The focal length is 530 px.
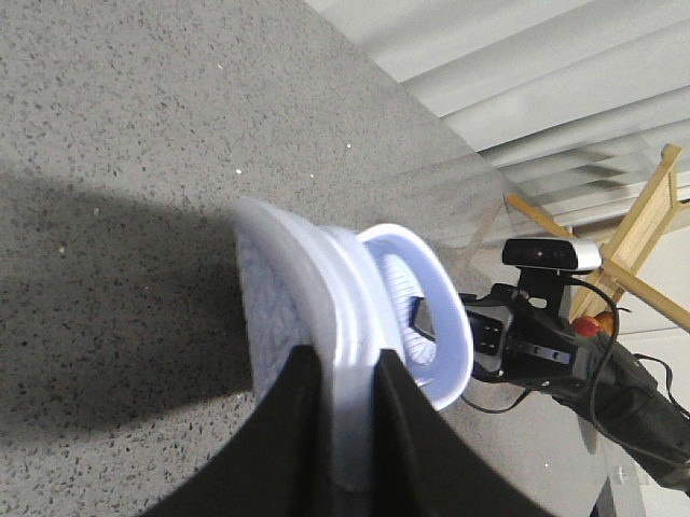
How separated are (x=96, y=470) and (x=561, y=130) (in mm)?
813

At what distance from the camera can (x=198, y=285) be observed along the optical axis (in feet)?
0.933

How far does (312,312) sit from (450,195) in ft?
1.978

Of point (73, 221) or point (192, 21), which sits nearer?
point (73, 221)

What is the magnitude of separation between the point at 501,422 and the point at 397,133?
1.315 feet

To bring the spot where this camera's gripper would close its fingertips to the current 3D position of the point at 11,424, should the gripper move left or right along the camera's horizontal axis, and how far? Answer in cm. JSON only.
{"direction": "left", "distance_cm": 12.1}

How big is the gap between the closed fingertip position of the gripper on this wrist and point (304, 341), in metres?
0.013

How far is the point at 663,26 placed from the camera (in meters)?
0.572

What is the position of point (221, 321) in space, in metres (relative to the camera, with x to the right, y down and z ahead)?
(-0.068, 0.046, 0.293)

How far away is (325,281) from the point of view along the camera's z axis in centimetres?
11.7

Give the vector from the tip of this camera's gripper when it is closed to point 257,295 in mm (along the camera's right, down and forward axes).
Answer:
(-28, -14, 53)

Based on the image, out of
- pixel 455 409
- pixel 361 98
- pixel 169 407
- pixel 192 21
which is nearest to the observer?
pixel 169 407

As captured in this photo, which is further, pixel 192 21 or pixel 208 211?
pixel 192 21

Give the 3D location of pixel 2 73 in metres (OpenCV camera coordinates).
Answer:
(-0.139, -0.066, 0.217)

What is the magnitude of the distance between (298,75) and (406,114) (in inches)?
8.86

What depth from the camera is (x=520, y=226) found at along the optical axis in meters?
1.022

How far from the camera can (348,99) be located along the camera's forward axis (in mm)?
490

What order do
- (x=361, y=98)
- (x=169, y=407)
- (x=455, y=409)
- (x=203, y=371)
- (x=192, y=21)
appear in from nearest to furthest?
(x=169, y=407) < (x=203, y=371) < (x=192, y=21) < (x=361, y=98) < (x=455, y=409)

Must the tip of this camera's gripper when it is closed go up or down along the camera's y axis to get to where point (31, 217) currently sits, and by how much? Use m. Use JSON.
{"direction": "up", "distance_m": 0.041}

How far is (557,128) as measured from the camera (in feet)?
2.739

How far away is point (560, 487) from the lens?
0.878 m

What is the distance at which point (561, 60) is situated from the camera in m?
0.611

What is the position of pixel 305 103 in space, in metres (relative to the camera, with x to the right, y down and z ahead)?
(-0.032, -0.106, 0.422)

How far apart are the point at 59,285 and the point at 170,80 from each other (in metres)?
0.134

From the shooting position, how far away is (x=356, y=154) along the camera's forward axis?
1.578 ft

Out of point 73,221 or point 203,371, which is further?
point 203,371

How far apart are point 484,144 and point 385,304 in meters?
0.768
